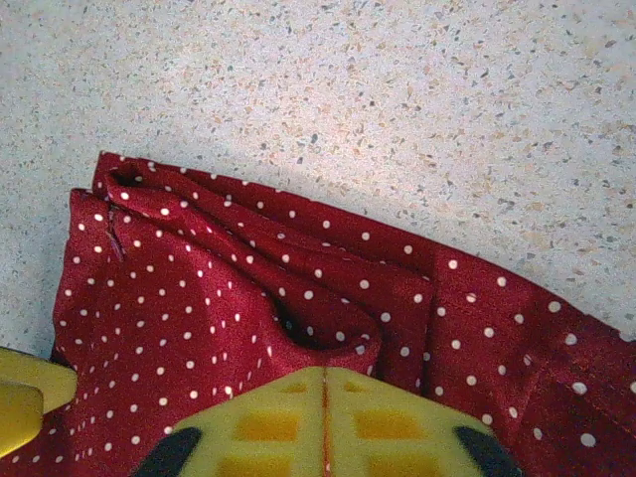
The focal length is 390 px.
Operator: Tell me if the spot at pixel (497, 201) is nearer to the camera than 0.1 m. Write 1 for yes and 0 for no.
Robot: 0
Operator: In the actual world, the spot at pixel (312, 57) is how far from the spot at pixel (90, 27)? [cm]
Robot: approx. 17.6 cm
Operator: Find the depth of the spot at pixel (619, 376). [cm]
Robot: approx. 11.4 cm
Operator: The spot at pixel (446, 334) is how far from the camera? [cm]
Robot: approx. 13.6 cm
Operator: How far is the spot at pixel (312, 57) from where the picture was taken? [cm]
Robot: approx. 18.5 cm
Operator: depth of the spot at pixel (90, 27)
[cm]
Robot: approx. 25.8 cm
